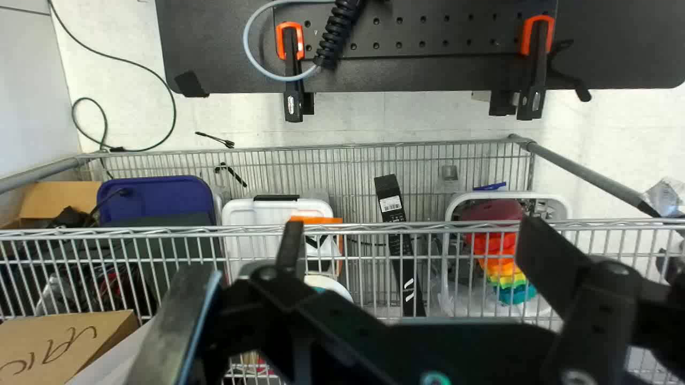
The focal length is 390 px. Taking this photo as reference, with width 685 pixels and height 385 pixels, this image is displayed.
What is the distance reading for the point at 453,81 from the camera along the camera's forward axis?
450 mm

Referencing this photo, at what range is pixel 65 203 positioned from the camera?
1024mm

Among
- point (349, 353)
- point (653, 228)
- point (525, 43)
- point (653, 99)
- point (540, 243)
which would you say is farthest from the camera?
point (653, 99)

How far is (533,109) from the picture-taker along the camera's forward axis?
1.361ft

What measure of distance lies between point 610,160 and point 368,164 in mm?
757

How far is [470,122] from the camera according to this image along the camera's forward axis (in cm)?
121.2

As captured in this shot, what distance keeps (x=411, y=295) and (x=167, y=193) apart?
2.325 ft

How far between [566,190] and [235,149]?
1081 mm

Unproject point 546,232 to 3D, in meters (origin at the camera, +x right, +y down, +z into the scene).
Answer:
(0.074, 0.015, 0.142)

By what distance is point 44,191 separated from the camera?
1.041 meters

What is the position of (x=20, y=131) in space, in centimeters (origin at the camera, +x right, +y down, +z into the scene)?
(-89.0, -16.8, 108.8)

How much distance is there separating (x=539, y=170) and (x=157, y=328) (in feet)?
4.239

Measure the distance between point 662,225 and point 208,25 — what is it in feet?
2.062

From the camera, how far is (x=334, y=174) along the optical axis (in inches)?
49.17

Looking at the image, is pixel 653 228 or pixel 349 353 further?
pixel 653 228

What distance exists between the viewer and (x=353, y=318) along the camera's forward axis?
0.090m

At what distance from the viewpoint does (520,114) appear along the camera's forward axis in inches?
16.95

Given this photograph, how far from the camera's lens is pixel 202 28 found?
1.496 ft

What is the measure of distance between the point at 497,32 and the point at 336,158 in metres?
0.833

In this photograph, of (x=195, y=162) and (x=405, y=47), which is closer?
(x=405, y=47)

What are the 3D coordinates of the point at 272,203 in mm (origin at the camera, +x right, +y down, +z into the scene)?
(-179, 28, 1011)

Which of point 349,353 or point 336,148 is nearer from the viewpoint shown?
point 349,353

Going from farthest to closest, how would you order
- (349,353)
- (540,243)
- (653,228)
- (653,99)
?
(653,99) → (653,228) → (540,243) → (349,353)
